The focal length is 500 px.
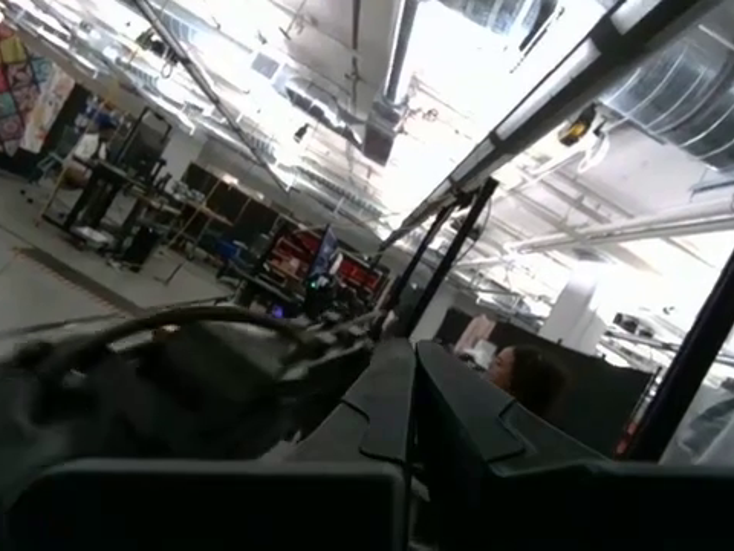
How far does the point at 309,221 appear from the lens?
5.42 meters

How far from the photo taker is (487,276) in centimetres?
527.9

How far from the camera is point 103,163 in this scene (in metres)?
5.27

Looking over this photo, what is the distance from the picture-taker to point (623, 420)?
10.056 feet

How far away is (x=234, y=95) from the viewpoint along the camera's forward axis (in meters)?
5.30

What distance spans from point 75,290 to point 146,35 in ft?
9.10

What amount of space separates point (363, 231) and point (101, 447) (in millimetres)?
5238

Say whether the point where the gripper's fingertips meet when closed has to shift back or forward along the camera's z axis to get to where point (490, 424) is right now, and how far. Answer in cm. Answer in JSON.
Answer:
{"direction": "back", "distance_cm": 4.3}

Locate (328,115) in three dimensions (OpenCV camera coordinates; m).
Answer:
(-0.387, -1.592, 4.951)

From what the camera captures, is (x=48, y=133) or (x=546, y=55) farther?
(x=48, y=133)

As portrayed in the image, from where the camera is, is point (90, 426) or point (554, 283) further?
point (554, 283)

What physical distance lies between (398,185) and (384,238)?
57.1 centimetres

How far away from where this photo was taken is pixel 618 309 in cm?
464.7

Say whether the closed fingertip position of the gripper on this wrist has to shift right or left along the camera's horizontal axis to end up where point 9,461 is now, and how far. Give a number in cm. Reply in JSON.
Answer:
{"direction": "left", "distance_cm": 12.6}

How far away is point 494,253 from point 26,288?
13.731ft

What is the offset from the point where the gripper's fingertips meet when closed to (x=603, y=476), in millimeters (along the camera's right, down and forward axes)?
(6, -5, -73)

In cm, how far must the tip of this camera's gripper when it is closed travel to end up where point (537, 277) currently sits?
542.2

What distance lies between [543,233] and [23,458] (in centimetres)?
524.1

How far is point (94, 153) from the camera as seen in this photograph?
5.33m

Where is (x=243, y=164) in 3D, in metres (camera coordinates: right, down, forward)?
(-1.331, -1.200, 5.385)

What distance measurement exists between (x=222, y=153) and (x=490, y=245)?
9.989ft

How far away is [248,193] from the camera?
5427 millimetres

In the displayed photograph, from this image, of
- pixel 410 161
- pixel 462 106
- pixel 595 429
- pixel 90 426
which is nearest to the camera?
pixel 90 426

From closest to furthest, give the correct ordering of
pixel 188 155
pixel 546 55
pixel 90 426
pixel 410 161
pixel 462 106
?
pixel 90 426
pixel 546 55
pixel 462 106
pixel 410 161
pixel 188 155

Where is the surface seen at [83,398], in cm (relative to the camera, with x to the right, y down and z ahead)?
(-10.4, 4.5, 18.1)

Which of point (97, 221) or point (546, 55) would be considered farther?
point (97, 221)

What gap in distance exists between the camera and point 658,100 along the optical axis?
7.176ft
